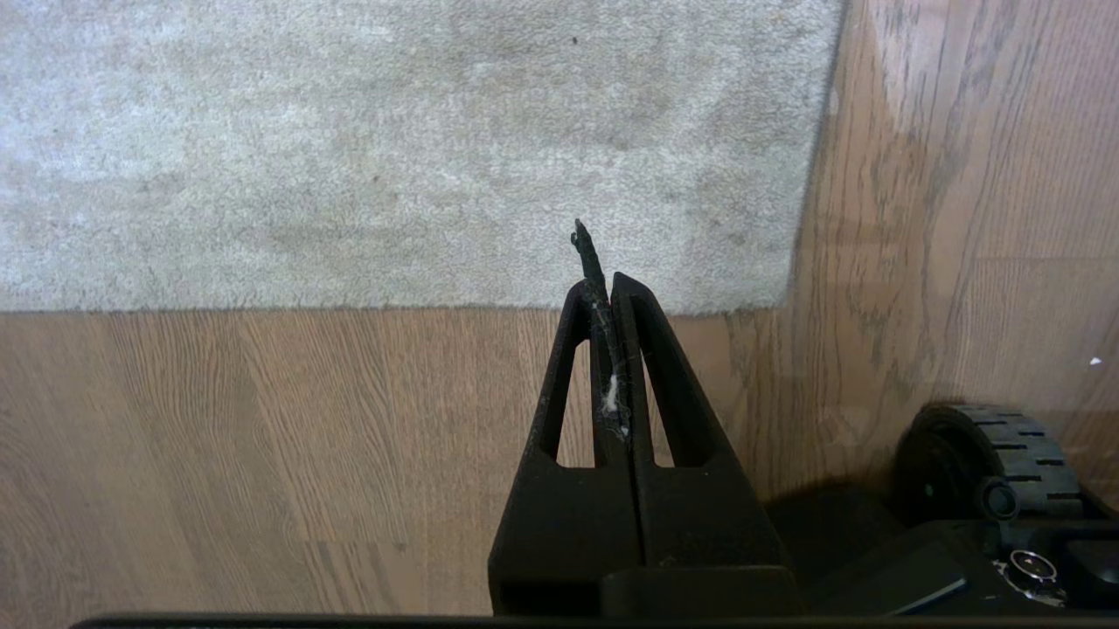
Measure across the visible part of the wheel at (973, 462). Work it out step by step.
Physical size: about 13.6 cm
Edge pixels: (894, 466), (1065, 459)
Apparent size = sqrt((1065 - 894)^2 + (466 - 459)^2) = 171 px
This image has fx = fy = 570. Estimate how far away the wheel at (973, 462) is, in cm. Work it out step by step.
Distance = focal length * physical size / apparent size = 570 * 13.6 / 171 = 45.3 cm
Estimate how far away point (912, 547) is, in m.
0.358
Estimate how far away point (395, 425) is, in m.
0.541
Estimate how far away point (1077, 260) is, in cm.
45.8
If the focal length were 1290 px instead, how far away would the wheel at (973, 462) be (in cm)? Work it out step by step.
Distance = focal length * physical size / apparent size = 1290 * 13.6 / 171 = 102.6 cm
